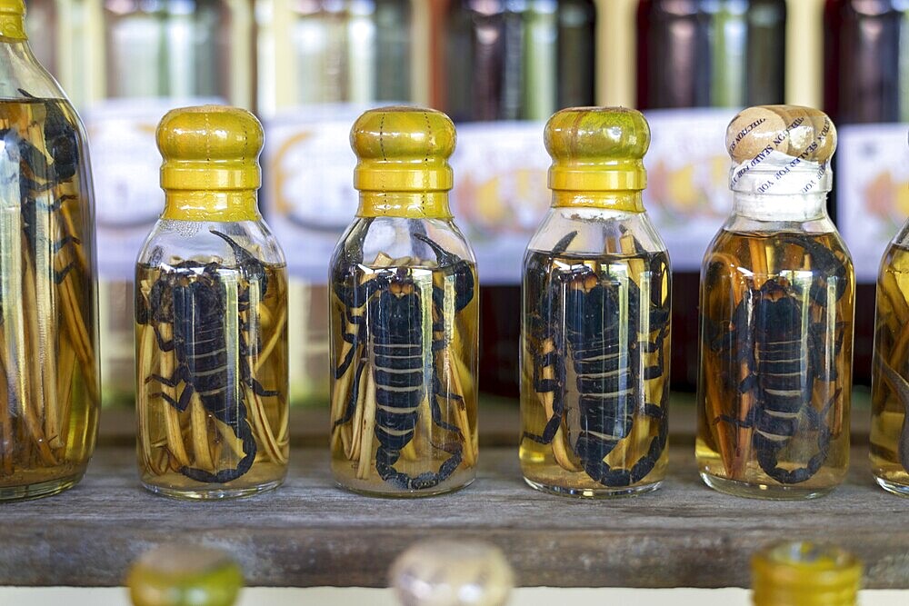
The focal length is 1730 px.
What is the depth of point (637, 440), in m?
0.635
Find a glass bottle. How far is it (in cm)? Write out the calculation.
Position in the image: (777, 318)
Edges: (772, 498), (783, 105)
Span in the image = √((783 - 772)² + (498 - 105)²) = 393 px
Real span ≈ 14.2 cm
Depth = focal length · real span / span in the image = 1730 · 14.2 / 393 = 62.5 cm
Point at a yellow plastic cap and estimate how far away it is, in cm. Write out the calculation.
Position in the image: (597, 149)
Edges: (546, 148), (646, 150)
Span in the image = √((646 - 546)² + (150 - 148)²) = 100 px
Real span ≈ 3.6 cm
Depth = focal length · real span / span in the image = 1730 · 3.6 / 100 = 62.3 cm
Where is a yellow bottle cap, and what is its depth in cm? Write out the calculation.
Position in the image: (210, 163)
Edges: (205, 105), (214, 220)
Span in the image = √((214 - 205)² + (220 - 105)²) = 115 px
Real span ≈ 4.1 cm
Depth = focal length · real span / span in the image = 1730 · 4.1 / 115 = 61.7 cm
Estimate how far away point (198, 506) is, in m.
0.628
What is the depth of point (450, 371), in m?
0.636
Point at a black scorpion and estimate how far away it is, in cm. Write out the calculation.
Position in the image: (400, 357)
Edges: (405, 488), (414, 235)
Span in the image = √((414 - 405)² + (488 - 235)²) = 253 px
Real span ≈ 9.2 cm
Depth = focal length · real span / span in the image = 1730 · 9.2 / 253 = 62.9 cm
